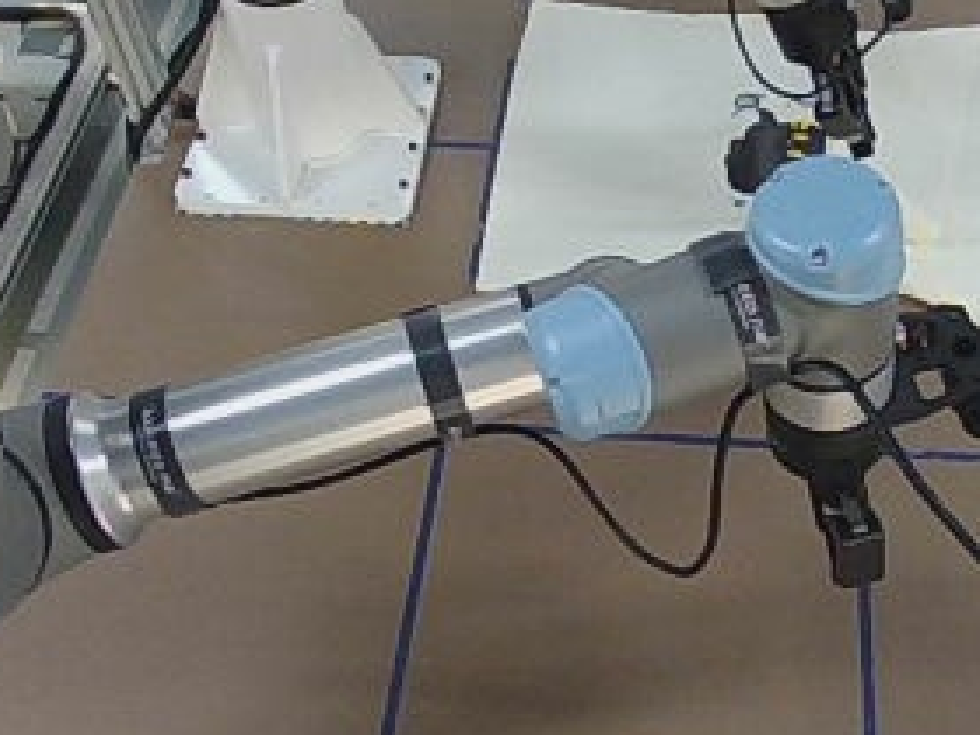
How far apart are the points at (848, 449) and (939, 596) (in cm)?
44.5
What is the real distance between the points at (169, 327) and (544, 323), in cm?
81.0
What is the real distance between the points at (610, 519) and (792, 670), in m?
0.22
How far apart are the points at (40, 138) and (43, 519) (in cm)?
214.2
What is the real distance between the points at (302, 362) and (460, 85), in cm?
89.0
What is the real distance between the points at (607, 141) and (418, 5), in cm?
34.8
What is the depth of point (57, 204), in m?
2.53
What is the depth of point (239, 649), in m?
1.11
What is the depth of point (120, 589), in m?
1.15
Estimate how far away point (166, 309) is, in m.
1.34
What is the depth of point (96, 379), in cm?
127.6
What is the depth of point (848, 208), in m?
0.62
